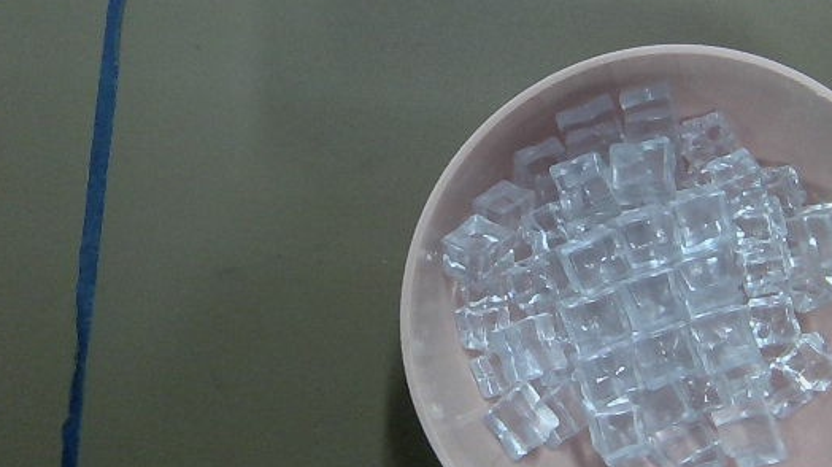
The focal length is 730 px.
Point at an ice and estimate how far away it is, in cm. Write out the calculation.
Position in the image: (518, 420)
Endpoints: (501, 399), (539, 444)
Size in pixels = √((539 - 501)² + (444 - 399)²) = 59 px
Physical size ≈ 2.5 cm
Distance from the camera = focal length × physical size / size in pixels = 730 × 2.5 / 59 = 30.9 cm
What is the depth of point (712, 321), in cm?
30.8
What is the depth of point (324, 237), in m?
0.367
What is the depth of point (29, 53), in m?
0.371
